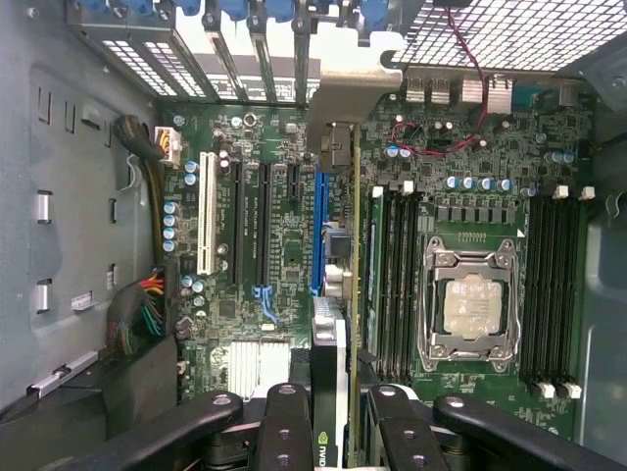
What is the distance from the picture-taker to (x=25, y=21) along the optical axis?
0.487 ft

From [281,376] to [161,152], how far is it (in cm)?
17.7

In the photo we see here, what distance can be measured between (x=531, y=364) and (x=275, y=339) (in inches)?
7.80

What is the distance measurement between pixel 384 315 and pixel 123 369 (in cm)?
17.7

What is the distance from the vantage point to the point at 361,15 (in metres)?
0.17

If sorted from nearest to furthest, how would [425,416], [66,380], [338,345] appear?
[425,416], [338,345], [66,380]

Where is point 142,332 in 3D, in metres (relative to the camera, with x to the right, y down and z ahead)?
(-0.110, 0.060, 0.248)

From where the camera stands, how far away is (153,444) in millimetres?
79

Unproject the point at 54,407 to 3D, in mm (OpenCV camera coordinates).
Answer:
(-106, 68, 156)

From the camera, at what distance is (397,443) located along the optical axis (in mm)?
80

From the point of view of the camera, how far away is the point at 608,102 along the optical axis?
24.5cm

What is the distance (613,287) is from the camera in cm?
27.2

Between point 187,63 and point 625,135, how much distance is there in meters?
0.29

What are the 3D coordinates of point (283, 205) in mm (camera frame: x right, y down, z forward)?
(-21, -25, 286)

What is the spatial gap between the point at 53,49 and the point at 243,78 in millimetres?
100

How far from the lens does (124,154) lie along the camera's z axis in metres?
0.24

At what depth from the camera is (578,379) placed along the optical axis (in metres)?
0.29

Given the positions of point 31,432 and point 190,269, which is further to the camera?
point 190,269

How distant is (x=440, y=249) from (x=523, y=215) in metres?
0.07

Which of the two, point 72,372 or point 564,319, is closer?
point 72,372

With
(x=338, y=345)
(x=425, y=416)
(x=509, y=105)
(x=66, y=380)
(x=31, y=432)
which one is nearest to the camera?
(x=425, y=416)

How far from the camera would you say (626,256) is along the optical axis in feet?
0.87

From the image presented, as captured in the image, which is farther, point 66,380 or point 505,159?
point 505,159
